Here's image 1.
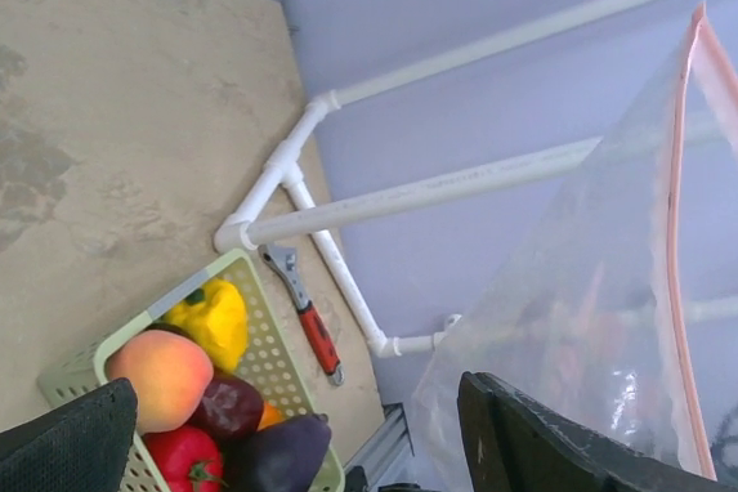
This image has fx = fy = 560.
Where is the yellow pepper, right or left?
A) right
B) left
B
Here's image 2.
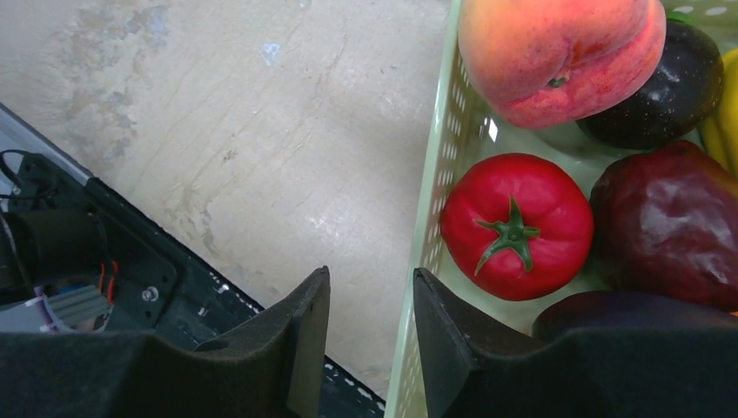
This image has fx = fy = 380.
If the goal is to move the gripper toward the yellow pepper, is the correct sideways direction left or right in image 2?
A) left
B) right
B
